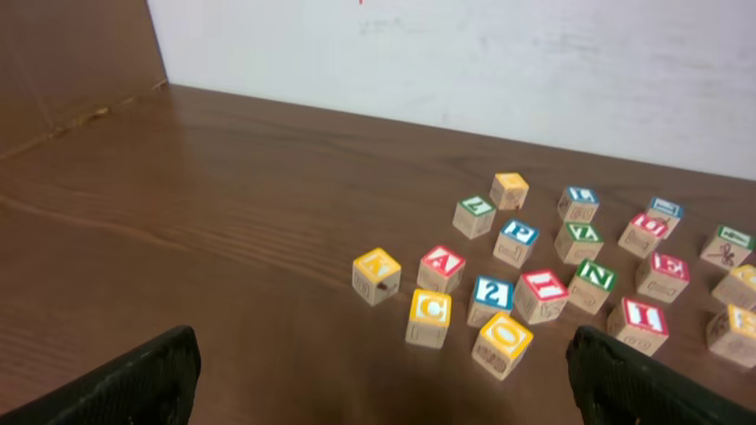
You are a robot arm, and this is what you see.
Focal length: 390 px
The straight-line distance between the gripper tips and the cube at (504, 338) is 20.8 centimetres.
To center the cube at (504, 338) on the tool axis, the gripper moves 8.9 centimetres right and 12.9 centimetres down.
